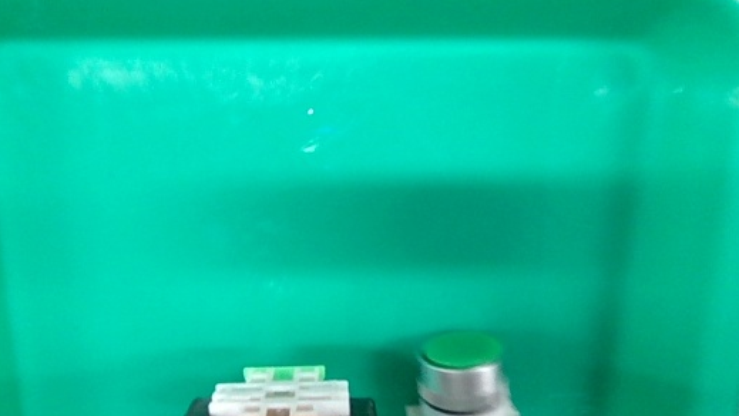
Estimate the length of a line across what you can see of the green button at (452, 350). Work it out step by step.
True size ≈ 2.5 cm
Opposite edges: (422, 350), (501, 350)
Size in pixels = 501 - 422 = 79 px
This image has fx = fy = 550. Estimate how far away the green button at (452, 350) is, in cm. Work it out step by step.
Distance from the camera = focal length × true size / size in pixels = 550 × 2.5 / 79 = 17.4 cm
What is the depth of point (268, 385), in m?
0.15
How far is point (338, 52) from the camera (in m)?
0.17
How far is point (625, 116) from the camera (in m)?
0.17
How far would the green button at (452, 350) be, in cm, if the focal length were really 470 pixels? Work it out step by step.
Distance from the camera = focal length × true size / size in pixels = 470 × 2.5 / 79 = 14.9 cm
